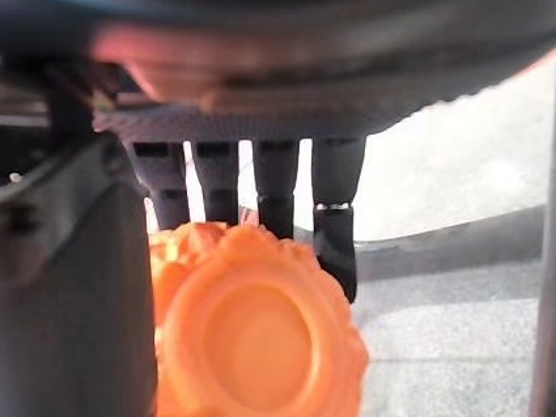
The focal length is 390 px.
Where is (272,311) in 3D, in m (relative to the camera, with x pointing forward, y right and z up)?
(0.117, -0.002, -0.031)

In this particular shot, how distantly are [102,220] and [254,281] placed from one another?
0.221 ft

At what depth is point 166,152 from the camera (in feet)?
0.39

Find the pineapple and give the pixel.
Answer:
[258, 378]

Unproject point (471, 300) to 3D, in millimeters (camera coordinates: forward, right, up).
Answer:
(538, 252, -122)

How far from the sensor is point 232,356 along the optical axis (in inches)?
4.27

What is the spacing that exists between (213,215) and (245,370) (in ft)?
0.17

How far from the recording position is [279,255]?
12.1cm

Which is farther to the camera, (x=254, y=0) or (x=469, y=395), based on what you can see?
(x=469, y=395)

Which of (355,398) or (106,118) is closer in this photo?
(106,118)

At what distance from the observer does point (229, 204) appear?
0.14 m

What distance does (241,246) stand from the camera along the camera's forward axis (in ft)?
0.38

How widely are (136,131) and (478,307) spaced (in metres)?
0.55

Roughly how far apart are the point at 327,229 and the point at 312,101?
0.254 ft

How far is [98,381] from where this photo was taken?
0.06 metres

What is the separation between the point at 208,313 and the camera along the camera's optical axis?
0.357ft

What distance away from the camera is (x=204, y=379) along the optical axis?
10.1cm

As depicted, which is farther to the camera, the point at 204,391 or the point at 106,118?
the point at 204,391
